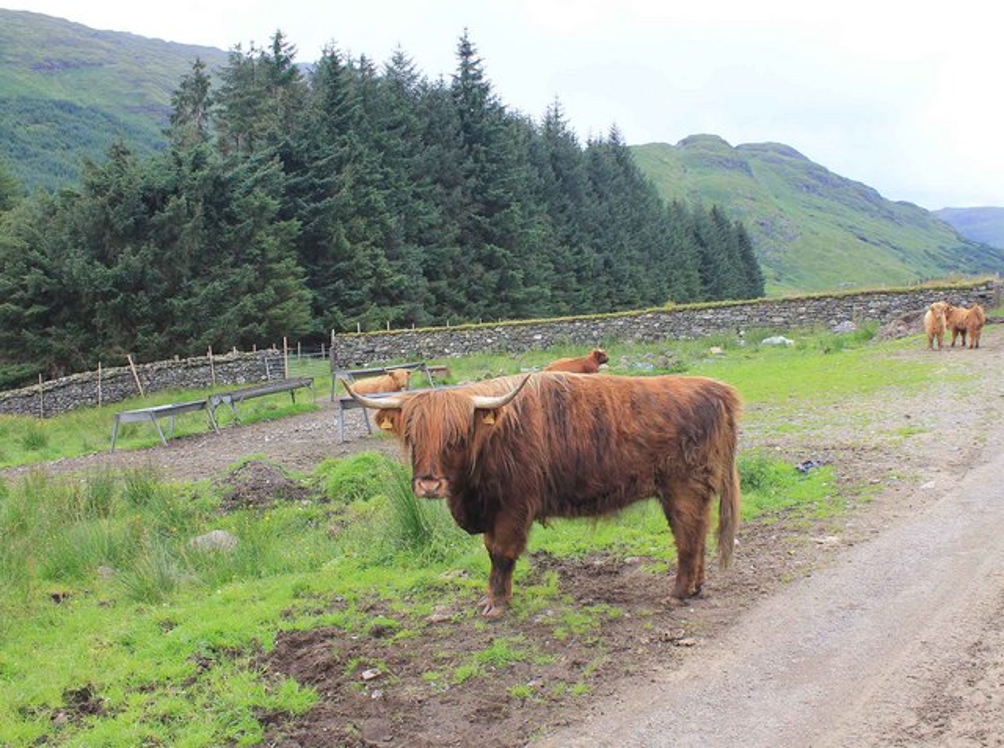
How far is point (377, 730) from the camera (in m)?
4.41
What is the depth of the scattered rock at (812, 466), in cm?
940.6
